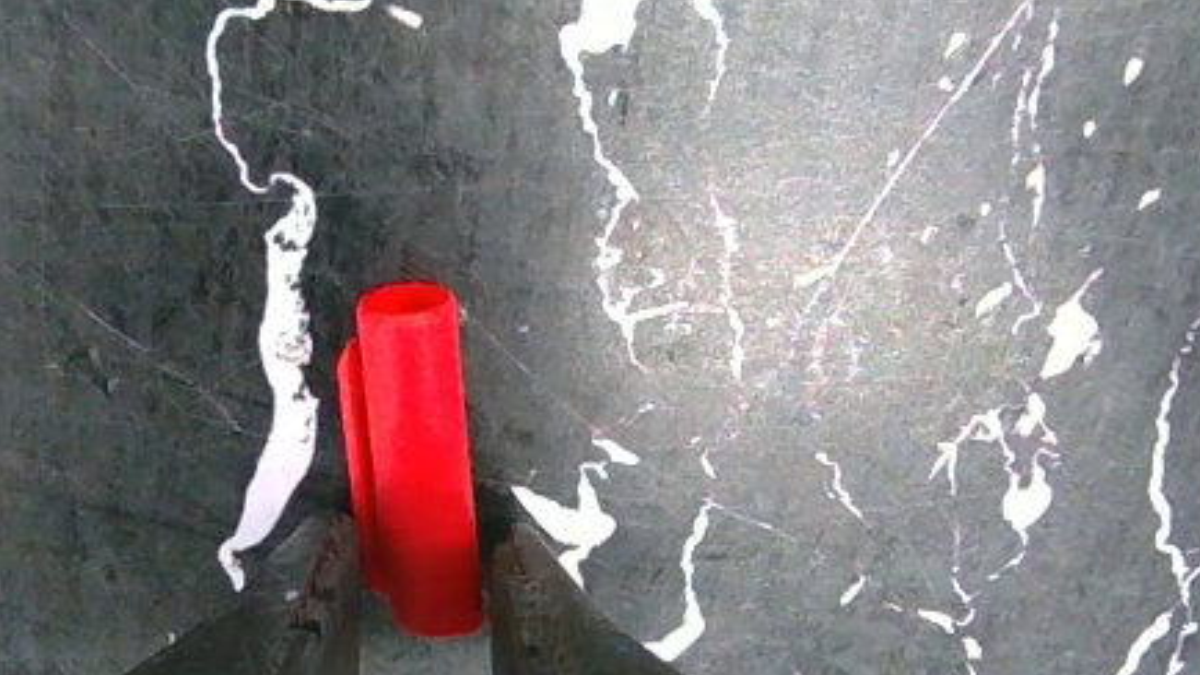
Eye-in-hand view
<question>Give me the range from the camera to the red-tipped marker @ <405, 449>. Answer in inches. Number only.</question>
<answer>5.3</answer>
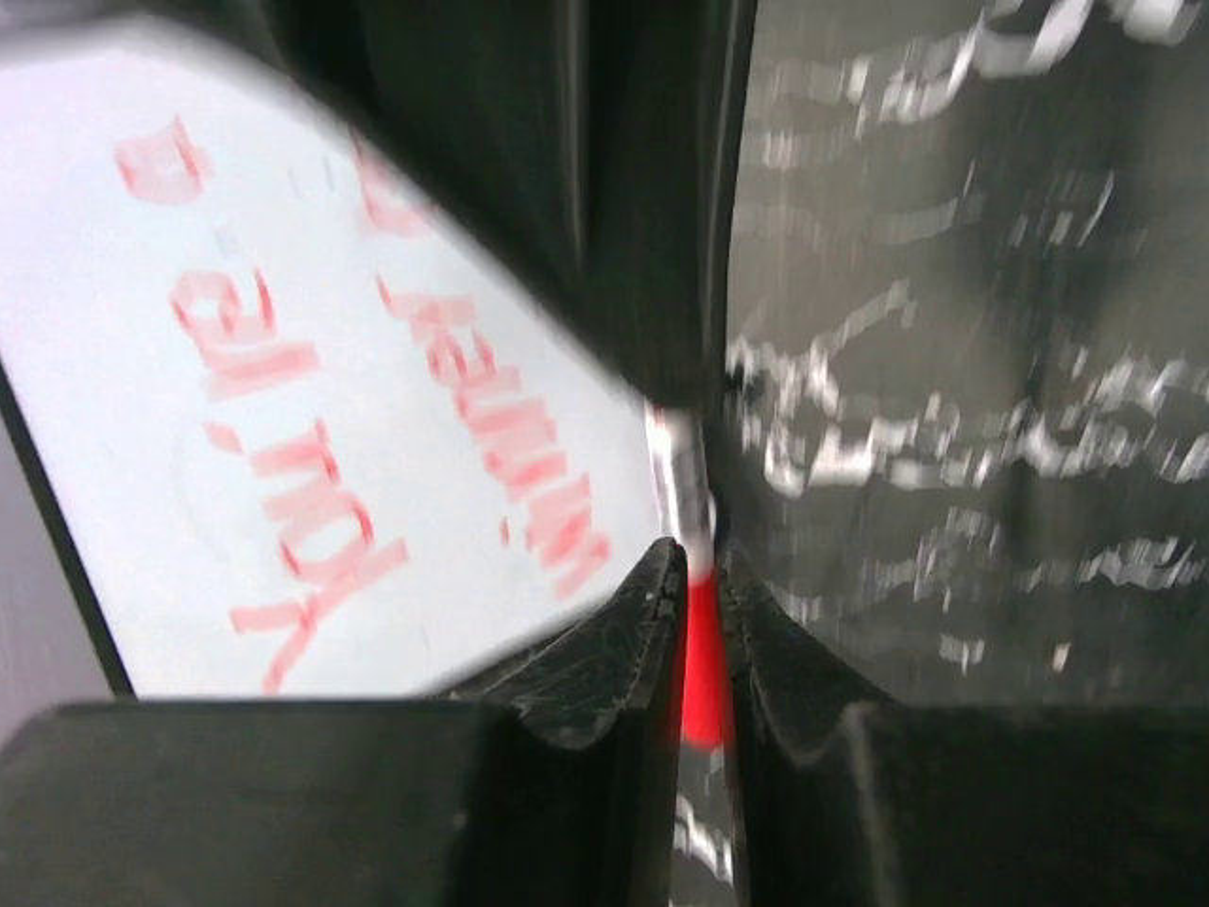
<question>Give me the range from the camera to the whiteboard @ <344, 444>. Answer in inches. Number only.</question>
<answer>11.4</answer>
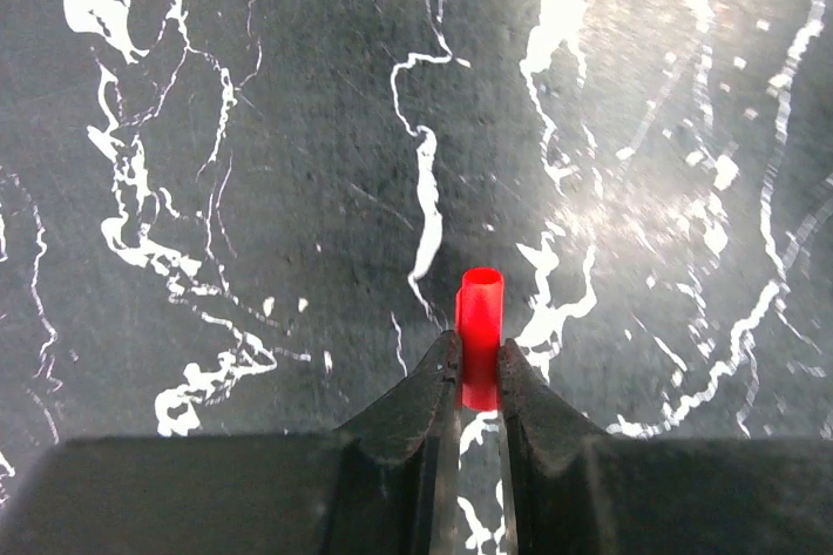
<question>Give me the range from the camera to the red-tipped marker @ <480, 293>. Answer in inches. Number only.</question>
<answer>5.1</answer>
